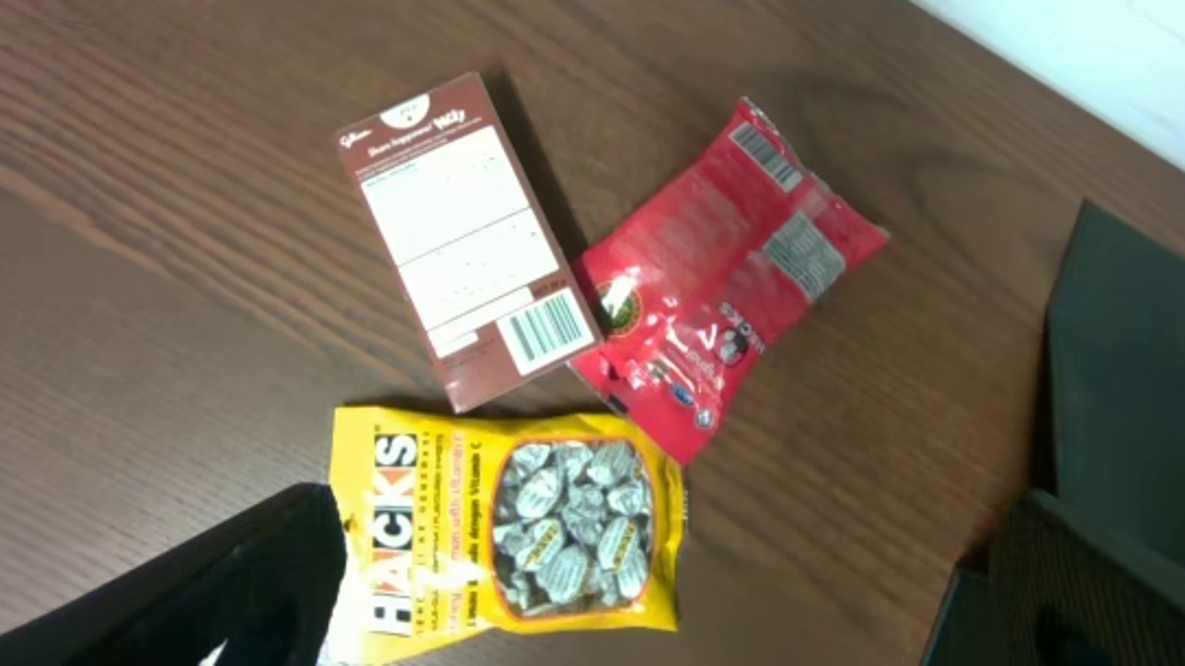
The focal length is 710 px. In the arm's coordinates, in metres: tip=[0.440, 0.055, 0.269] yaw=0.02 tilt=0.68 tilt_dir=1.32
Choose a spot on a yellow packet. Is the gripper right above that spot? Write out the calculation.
Yellow packet: pixel (513, 515)
Where the gripper would land: (543, 441)
Error right in the image ≈ -0.013 m
Error up in the image ≈ -0.034 m
Image right, in the arm's axes = (cos(yaw), sin(yaw)) = (cos(0.02), sin(0.02)) = (1.000, 0.020)
Image up, in the arm's axes = (-sin(yaw), cos(yaw)) = (-0.020, 1.000)
Move = error right × image right + error up × image up = -0.013 × (1.000, 0.020) + (-0.034) × (-0.020, 1.000) = (-0.012, -0.034) m
Target = tip + move = (0.440, 0.055) + (-0.012, -0.034) = (0.428, 0.021) m
Distance to move = √((-0.012)² + (-0.034)²) = 0.036 m
Lined up (within 0.02 m)? 0.036 ≥ 0.02, so no
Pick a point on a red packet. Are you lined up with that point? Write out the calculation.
Red packet: pixel (712, 268)
Where the gripper would land: (543, 441)
Error right in the image ≈ 0.080 m
Error up in the image ≈ 0.086 m
Image right, in the arm's axes = (cos(yaw), sin(yaw)) = (cos(0.02), sin(0.02)) = (1.000, 0.020)
Image up, in the arm's axes = (-sin(yaw), cos(yaw)) = (-0.020, 1.000)
Move = error right × image right + error up × image up = 0.080 × (1.000, 0.020) + 0.086 × (-0.020, 1.000) = (0.078, 0.088) m
Target = tip + move = (0.440, 0.055) + (0.078, 0.088) = (0.518, 0.143) m
Distance to move = √(0.078² + 0.088²) = 0.118 m
Lined up (within 0.02 m)? 0.118 ≥ 0.02, so no
